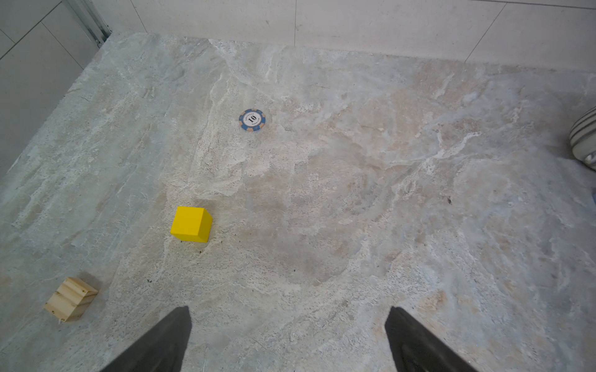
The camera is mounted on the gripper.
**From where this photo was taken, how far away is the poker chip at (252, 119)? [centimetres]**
about 31.9 cm

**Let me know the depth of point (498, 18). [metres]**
about 0.348 m

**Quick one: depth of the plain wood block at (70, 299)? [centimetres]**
about 20.9 cm

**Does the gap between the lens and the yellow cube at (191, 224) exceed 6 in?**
yes

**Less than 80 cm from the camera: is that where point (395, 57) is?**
yes

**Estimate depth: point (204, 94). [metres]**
about 0.344 m

